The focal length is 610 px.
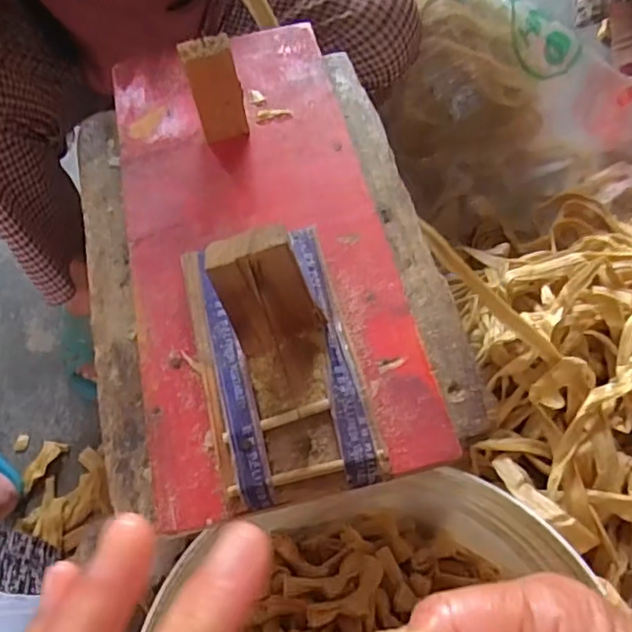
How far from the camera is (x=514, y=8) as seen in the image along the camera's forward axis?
782 millimetres

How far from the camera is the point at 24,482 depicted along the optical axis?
78.6 cm

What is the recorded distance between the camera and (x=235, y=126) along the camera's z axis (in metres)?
0.44

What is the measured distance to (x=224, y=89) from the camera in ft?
1.35

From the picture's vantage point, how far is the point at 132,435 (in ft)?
1.18

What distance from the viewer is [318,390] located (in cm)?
33.1

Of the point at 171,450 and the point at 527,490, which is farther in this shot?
the point at 527,490

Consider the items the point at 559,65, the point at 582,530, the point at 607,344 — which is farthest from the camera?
the point at 559,65

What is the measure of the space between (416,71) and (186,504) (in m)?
0.67

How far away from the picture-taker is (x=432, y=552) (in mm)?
518

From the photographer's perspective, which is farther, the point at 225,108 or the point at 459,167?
the point at 459,167

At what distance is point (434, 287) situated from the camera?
392 mm

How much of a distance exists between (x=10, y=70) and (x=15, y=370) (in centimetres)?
45.8

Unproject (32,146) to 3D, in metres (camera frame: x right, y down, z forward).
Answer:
(-0.284, -0.170, 0.607)

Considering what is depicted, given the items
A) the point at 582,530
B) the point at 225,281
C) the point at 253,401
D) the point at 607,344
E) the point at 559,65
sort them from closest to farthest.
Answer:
the point at 225,281 → the point at 253,401 → the point at 582,530 → the point at 607,344 → the point at 559,65

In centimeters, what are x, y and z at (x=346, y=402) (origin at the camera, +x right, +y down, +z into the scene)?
(1.6, 4.6, 32.2)

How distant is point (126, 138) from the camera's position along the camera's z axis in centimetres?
45.9

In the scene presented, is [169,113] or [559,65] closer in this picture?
[169,113]

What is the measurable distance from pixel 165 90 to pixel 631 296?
0.57 meters

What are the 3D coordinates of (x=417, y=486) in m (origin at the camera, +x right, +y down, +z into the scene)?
(0.077, 0.129, 0.460)

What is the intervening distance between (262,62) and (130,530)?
1.385 feet

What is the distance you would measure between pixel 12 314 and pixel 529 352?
0.74m

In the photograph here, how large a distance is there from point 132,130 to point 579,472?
0.56 metres
